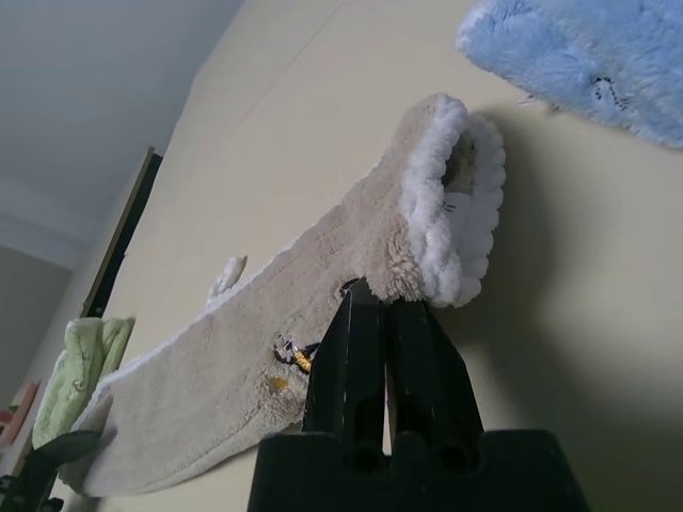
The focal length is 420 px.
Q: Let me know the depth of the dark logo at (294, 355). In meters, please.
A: 0.172
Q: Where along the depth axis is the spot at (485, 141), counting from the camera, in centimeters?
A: 13.3
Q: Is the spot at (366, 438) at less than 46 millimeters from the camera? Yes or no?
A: No.
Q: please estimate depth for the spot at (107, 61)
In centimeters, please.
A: 113.6
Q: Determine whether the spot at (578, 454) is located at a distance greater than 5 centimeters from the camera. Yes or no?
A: Yes.
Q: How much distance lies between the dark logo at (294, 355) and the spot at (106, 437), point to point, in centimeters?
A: 28.2
